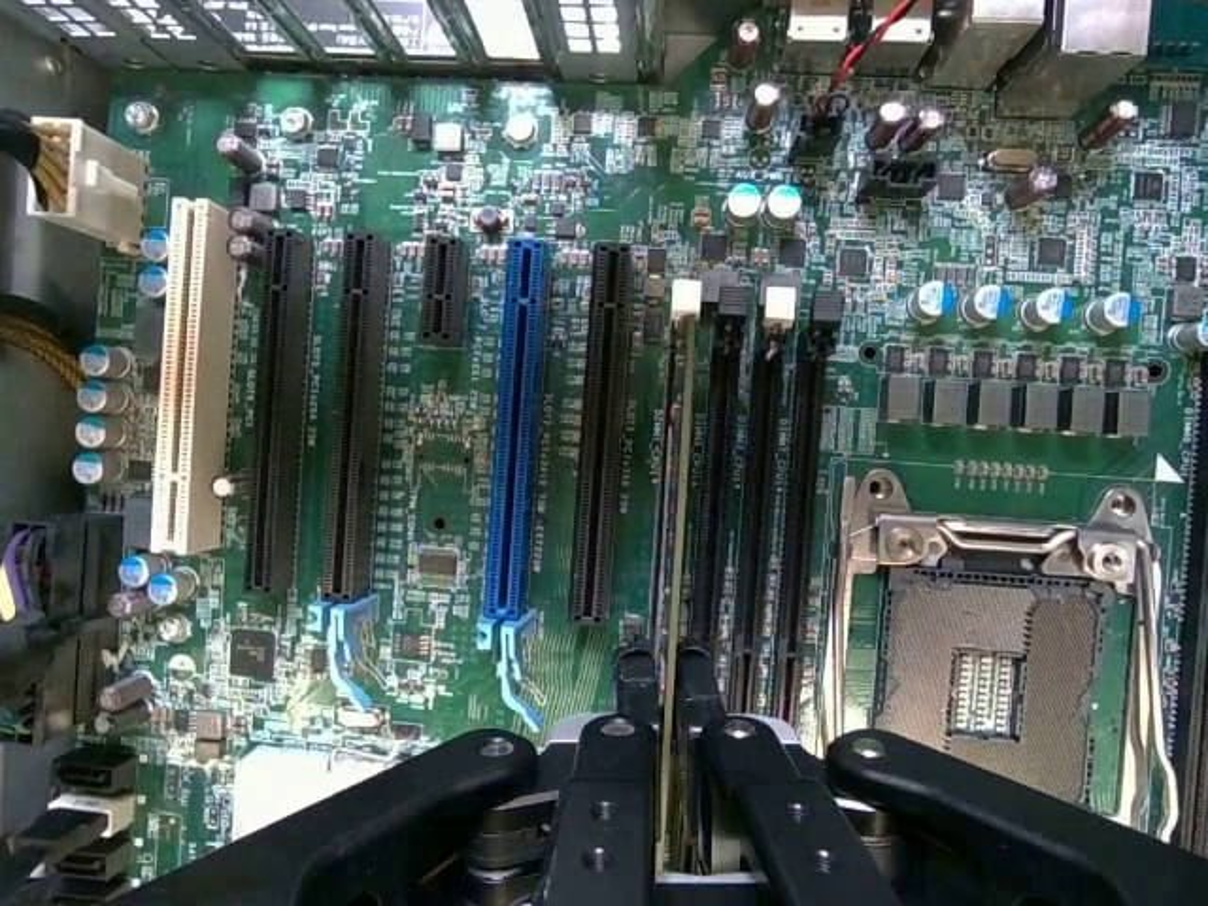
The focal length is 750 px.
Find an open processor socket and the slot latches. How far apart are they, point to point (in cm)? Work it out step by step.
Open processor socket: pixel (986, 661), depth ≈ 17.4 cm
Slot latches: pixel (689, 295), depth ≈ 16.2 cm
Difference across the image ≈ 11.0 cm
Depth difference = 17.4 - 16.2 = 1.2 cm
Straight-line distance = √(difference across the image² + depth difference²) = √(11.0² + 1.2²) = 11.1 cm
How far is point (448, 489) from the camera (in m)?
0.186
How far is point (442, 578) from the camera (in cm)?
18.7
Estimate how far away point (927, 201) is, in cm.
17.7
